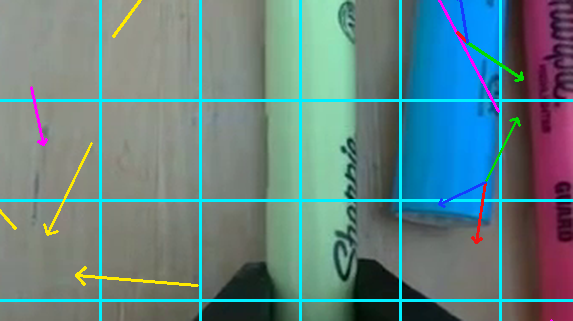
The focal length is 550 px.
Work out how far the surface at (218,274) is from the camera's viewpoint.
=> roughly 10.3 cm
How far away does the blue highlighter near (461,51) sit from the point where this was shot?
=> roughly 10.0 cm
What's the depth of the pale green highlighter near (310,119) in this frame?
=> roughly 9.5 cm
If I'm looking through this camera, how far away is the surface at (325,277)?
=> roughly 9.0 cm
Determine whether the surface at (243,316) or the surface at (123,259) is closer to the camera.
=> the surface at (243,316)
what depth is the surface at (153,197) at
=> roughly 10.3 cm
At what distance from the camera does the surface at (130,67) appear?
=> roughly 10.7 cm
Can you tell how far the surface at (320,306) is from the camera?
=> roughly 8.9 cm
